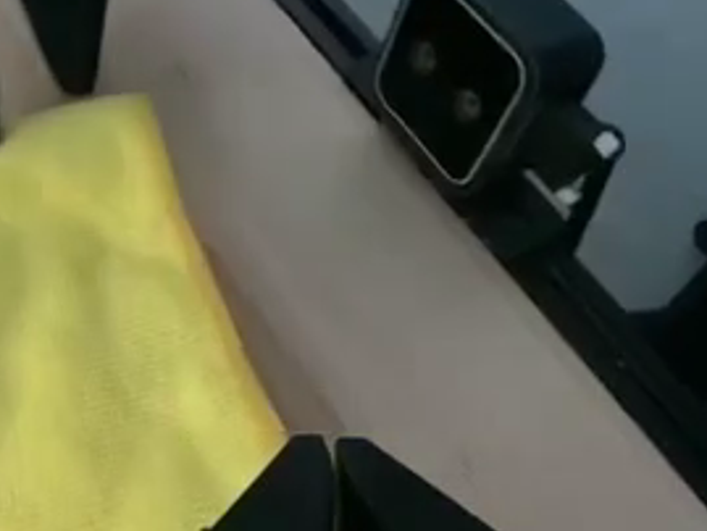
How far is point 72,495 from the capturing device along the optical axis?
0.577 feet

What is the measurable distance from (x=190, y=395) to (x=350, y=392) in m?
0.038

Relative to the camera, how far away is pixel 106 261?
8.30 inches

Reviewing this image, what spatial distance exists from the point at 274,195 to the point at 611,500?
4.50 inches

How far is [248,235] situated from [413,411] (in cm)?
6.3

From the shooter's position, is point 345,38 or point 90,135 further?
point 345,38

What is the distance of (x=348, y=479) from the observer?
0.296 feet

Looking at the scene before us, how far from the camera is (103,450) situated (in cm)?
18.3

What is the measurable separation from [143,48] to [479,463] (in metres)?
0.154

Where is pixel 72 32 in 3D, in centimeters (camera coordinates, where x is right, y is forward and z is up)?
(-7.7, 22.8, 6.3)

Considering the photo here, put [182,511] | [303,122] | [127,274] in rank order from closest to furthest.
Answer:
[182,511], [127,274], [303,122]

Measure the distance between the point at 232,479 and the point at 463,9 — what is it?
12.4 centimetres

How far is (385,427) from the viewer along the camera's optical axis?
202 mm

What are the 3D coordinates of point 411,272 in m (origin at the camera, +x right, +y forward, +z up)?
(0.014, 0.229, -0.002)

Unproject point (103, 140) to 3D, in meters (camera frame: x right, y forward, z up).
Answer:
(-0.069, 0.232, 0.034)

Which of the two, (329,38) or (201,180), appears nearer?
(201,180)

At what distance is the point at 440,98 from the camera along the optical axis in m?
0.228

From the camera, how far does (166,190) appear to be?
0.742 feet

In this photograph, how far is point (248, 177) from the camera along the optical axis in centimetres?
23.5

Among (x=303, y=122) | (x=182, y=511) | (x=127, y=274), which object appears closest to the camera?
(x=182, y=511)

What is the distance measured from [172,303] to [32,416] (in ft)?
0.144

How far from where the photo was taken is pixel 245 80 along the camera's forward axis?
10.06 inches

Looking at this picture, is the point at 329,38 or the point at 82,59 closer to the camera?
the point at 82,59
